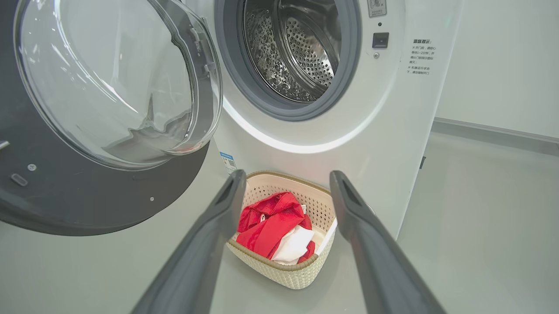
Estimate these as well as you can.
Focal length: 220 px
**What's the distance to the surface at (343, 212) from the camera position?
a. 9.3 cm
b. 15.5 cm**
a

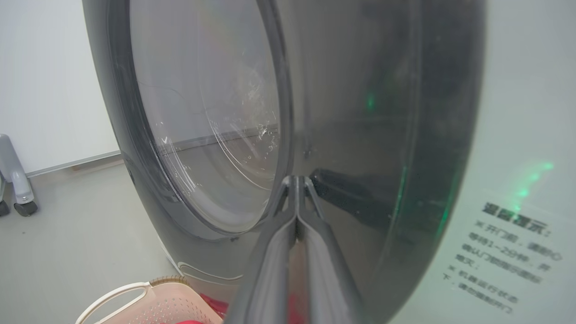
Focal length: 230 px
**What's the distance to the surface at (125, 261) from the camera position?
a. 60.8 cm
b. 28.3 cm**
a

